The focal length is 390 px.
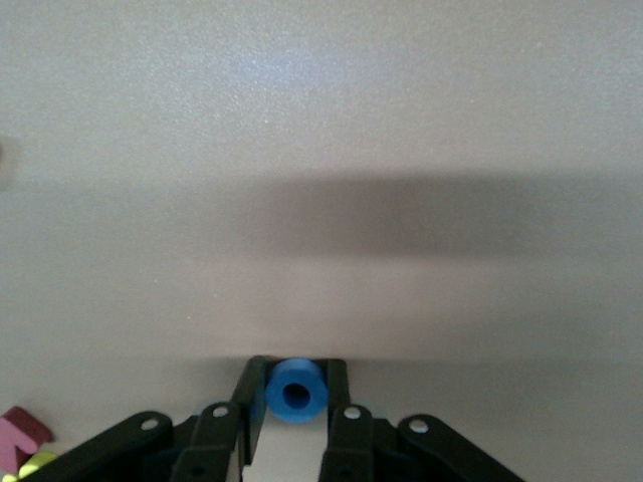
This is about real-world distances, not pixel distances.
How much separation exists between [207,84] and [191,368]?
4.46 inches

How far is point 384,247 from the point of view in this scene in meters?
0.15

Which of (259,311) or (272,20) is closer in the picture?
(272,20)

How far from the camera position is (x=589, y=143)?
0.13 m

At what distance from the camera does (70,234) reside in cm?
15.3

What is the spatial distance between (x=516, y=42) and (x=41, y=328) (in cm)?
21.4

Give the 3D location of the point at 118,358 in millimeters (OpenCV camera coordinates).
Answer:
(-88, 50, 165)

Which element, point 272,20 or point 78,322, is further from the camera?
point 78,322

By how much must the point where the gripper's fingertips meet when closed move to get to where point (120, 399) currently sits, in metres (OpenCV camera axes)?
(-0.079, 0.009, 0.006)

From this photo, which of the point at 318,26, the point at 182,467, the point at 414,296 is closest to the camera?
the point at 182,467

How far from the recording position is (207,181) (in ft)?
0.47

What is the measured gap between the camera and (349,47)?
130mm

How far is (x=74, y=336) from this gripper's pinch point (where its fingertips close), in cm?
9.7

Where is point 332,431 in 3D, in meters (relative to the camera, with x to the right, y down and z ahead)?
(0.002, 0.053, 0.109)

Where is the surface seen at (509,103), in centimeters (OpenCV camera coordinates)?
(6.3, -4.7, 13.1)

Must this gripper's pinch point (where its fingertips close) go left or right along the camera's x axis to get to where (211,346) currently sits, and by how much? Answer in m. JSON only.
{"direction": "left", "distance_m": 0.036}

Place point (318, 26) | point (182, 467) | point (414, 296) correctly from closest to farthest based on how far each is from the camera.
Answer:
point (182, 467), point (318, 26), point (414, 296)

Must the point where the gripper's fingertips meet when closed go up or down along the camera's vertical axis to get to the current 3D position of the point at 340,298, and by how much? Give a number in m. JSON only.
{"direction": "up", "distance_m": 0.038}

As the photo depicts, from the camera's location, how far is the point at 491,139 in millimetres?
134

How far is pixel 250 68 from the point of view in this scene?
13.4 centimetres

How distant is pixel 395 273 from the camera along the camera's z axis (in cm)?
14.8

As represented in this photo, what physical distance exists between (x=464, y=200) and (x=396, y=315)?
0.05 metres

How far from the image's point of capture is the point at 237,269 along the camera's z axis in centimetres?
15.2

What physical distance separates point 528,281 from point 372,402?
3.10 inches

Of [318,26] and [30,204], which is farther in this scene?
[30,204]

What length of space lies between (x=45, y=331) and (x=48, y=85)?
0.10 metres

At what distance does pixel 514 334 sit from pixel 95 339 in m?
0.17
